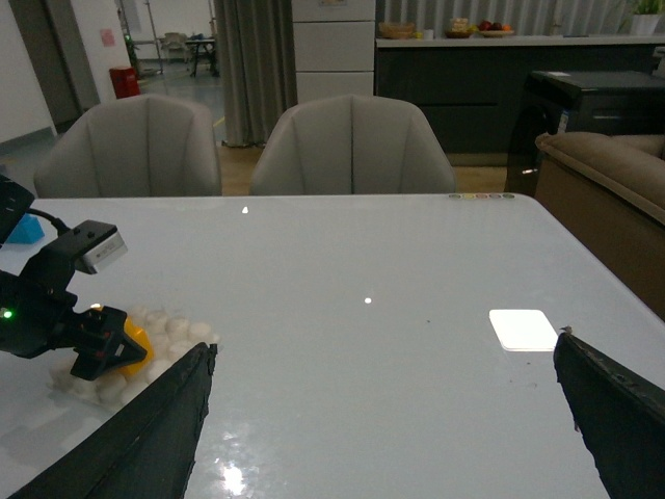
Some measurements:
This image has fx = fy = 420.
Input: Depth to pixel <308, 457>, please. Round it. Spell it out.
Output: thirty-six centimetres
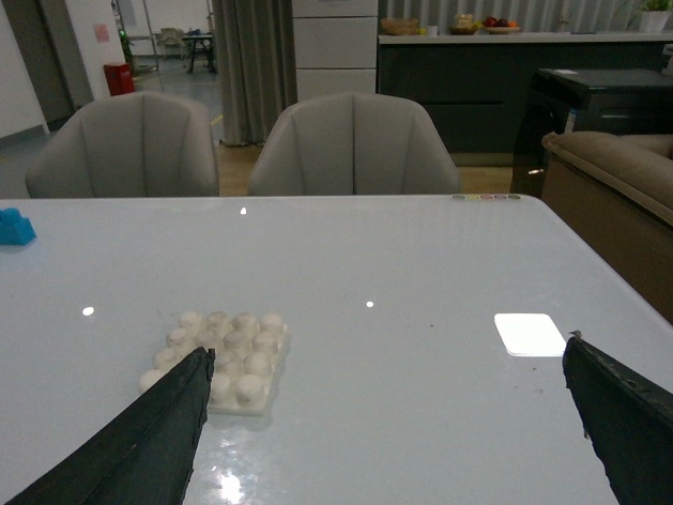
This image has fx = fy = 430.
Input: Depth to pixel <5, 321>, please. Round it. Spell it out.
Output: fifty-three centimetres
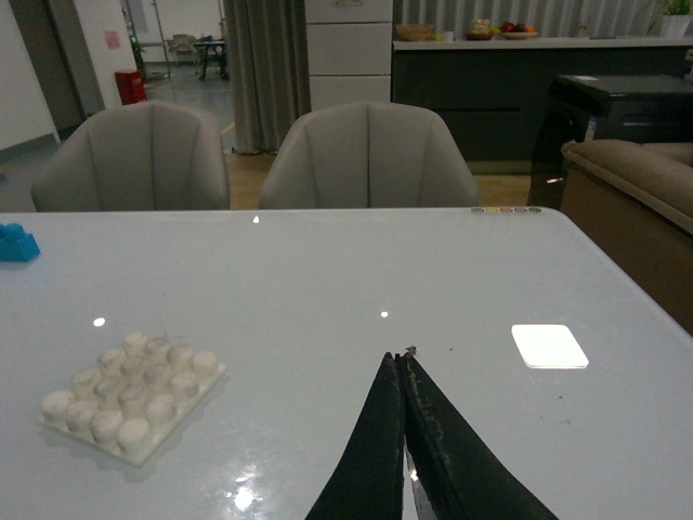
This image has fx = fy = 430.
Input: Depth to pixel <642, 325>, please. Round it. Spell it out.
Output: fifty-four centimetres
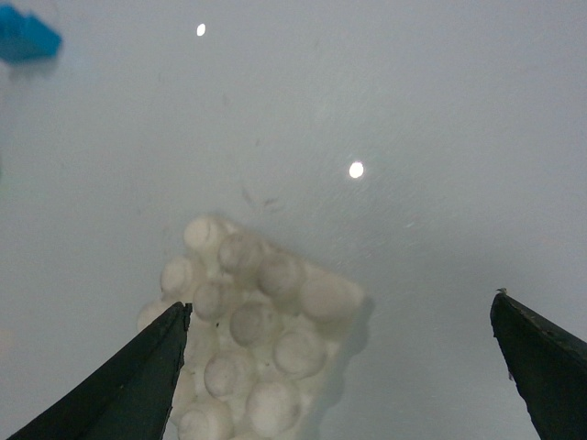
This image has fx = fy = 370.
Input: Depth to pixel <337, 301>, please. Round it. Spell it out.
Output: twenty centimetres
